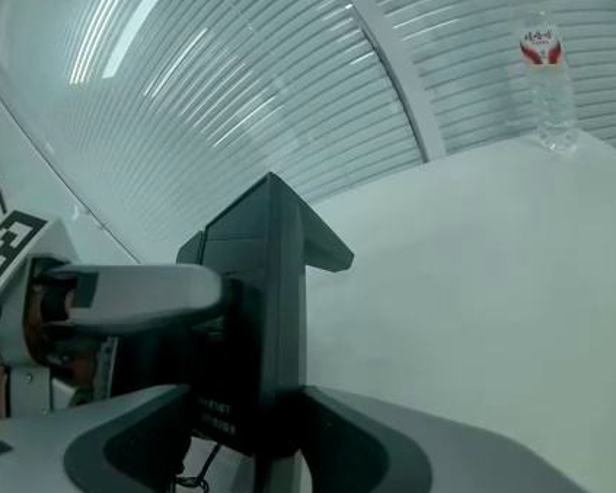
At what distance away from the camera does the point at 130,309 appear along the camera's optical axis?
72 mm

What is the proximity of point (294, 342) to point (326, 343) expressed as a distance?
10.2 cm

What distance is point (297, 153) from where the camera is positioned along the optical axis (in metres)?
0.46

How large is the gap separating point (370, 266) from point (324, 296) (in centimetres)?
6.2

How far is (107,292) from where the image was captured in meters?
0.07

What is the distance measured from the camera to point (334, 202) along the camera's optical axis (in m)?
0.43

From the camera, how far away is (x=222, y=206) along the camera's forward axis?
564mm

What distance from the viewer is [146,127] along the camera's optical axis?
44.8cm

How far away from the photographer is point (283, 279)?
0.11 metres

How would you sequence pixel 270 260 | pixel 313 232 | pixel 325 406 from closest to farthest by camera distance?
1. pixel 325 406
2. pixel 270 260
3. pixel 313 232

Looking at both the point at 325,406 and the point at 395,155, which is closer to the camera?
the point at 325,406

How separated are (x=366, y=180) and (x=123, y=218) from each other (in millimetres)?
836

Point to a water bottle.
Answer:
(543,56)

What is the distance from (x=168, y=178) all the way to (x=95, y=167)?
1.121 ft

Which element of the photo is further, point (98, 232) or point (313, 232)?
point (98, 232)

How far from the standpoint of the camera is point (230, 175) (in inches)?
20.13

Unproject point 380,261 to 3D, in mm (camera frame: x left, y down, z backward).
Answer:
(-81, 16, -248)

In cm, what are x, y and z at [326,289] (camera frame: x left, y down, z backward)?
(-2.2, 4.8, -25.1)
